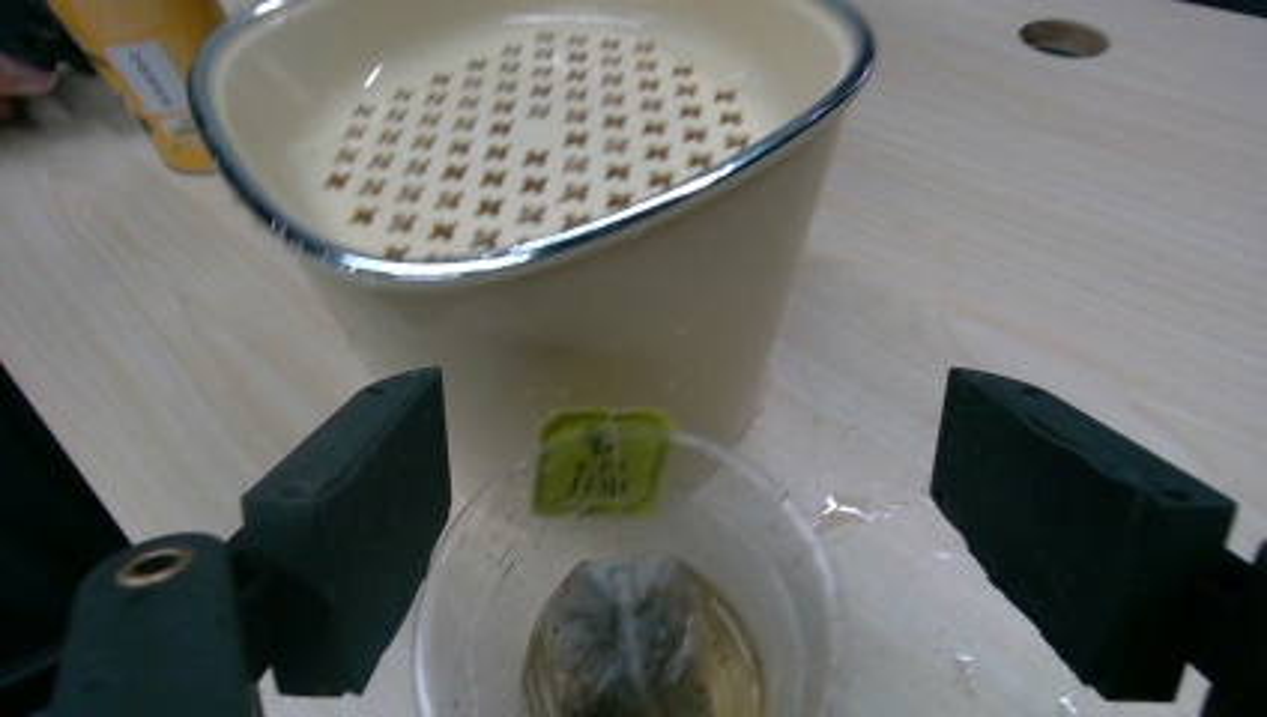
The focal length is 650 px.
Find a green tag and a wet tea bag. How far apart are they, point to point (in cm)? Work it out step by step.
Green tag: at (602, 458), depth ~ 13.3 cm
Wet tea bag: at (634, 640), depth ~ 14.6 cm
Gap in the image plane ~ 4.4 cm
Depth gap = 14.6 - 13.3 = 1.3 cm
Straight-line distance = sqrt(gap in the image plane**2 + depth gap**2) = sqrt(4.4**2 + 1.3**2) = 4.6 cm
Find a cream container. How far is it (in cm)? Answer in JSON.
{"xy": [599, 300], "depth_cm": 12.8}
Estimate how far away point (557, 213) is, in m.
0.154
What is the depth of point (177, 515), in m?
0.224
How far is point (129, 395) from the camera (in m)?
0.259
